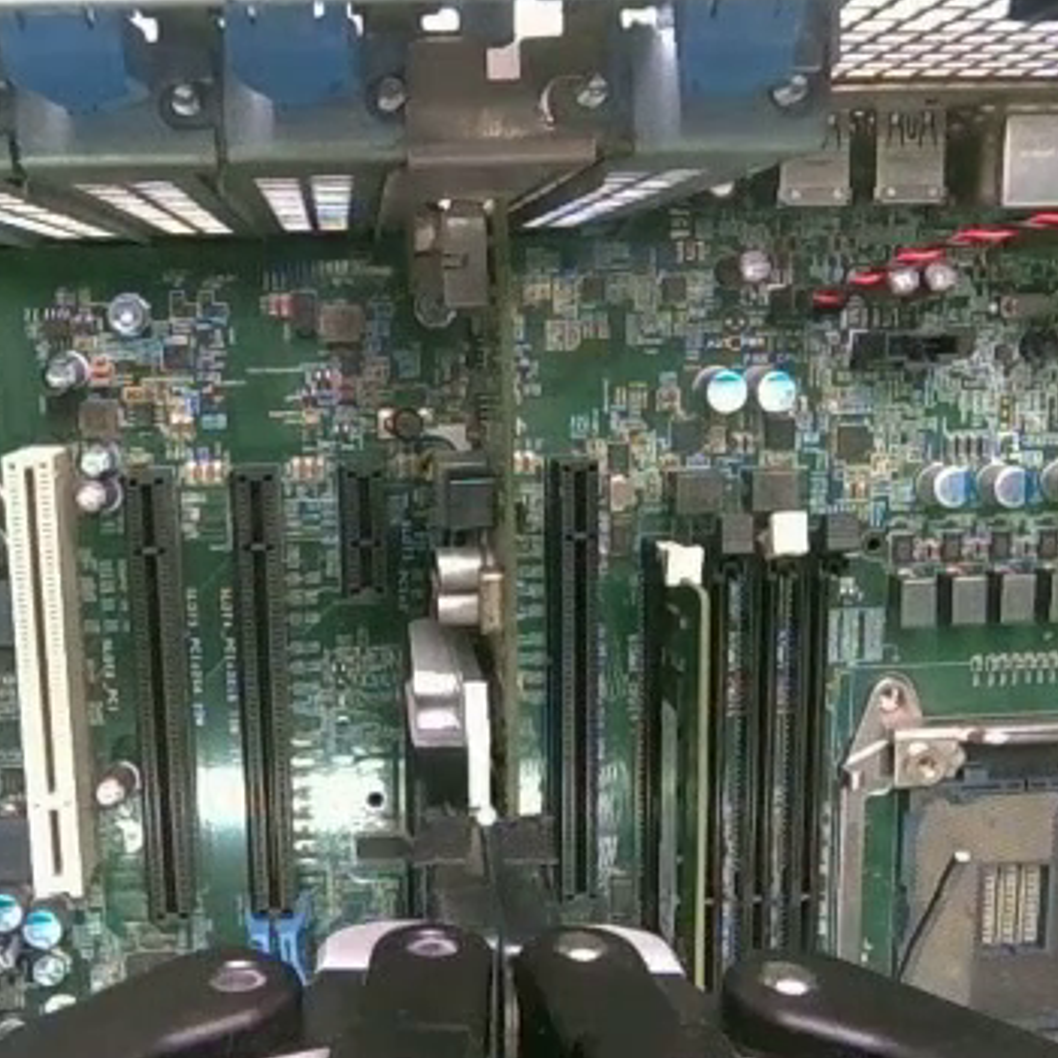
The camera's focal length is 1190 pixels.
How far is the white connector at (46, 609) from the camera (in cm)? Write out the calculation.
Real size ≈ 8.6 cm
Edge pixels: (37, 445), (62, 895)
Apparent size = √((62 − 37)² + (895 − 445)²) = 451 px
Depth = focal length × real size / apparent size = 1190 × 8.6 / 451 = 22.7 cm
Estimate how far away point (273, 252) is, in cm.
22.8
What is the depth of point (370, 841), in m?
0.243
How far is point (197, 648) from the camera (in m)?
0.237
